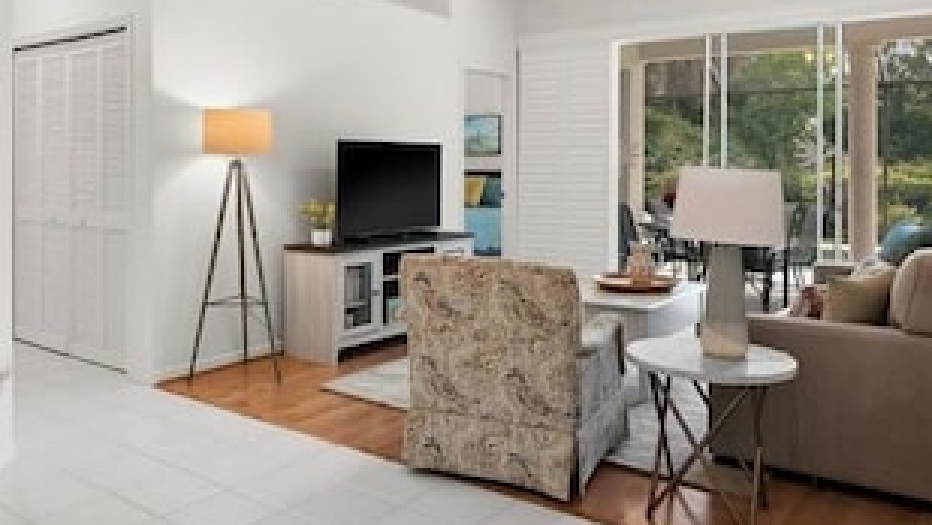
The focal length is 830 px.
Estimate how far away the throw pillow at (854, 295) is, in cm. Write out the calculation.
Endpoints: (821, 285), (893, 285)
Actual span ~ 28.0 cm
Apparent span = 893 - 821 = 72 px
Depth = focal length * actual span / apparent span = 830 * 28.0 / 72 = 322.8 cm
